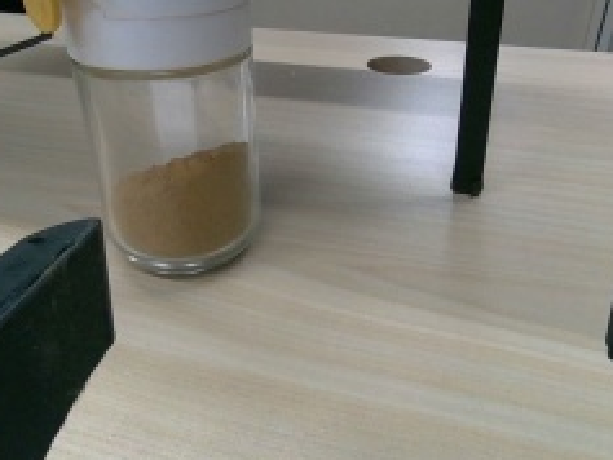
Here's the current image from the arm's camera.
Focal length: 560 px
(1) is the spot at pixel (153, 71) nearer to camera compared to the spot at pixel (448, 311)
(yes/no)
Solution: Yes
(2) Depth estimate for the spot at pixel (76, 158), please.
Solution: The camera is separated from the spot at pixel (76, 158) by 13.3 inches.
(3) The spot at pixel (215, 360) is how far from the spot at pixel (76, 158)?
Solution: Between the spot at pixel (76, 158) and the spot at pixel (215, 360), the distance is 7.9 inches.
